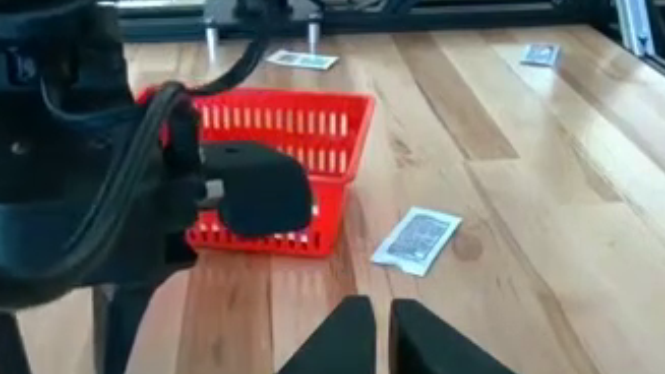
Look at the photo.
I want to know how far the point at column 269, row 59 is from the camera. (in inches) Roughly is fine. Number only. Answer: 26
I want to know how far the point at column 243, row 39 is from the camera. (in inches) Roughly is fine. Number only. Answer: 29
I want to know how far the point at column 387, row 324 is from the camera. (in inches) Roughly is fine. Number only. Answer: 12
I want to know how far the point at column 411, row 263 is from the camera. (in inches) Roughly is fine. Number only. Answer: 14
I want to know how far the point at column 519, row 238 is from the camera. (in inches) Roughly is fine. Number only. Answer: 15
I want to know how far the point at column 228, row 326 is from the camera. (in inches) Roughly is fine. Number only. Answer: 13
